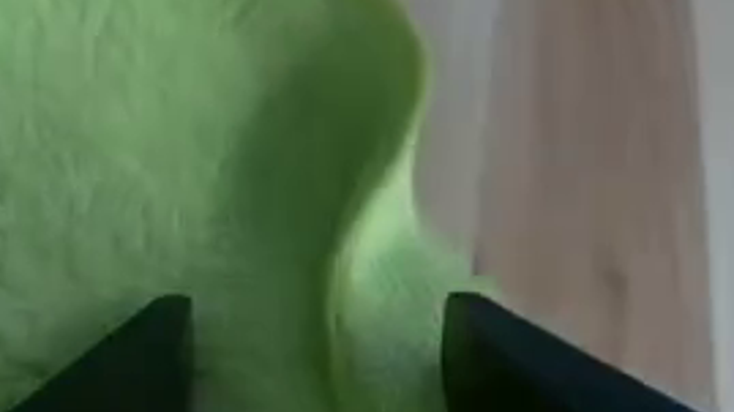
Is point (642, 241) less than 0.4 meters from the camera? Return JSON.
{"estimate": true}
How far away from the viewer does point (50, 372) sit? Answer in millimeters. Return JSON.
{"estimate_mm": 108}
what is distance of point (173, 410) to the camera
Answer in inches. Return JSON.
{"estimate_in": 3.4}
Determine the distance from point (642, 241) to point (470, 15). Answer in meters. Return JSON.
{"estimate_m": 0.051}
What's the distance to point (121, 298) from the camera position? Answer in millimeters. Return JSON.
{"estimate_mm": 114}
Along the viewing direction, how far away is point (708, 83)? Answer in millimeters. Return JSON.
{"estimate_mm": 184}
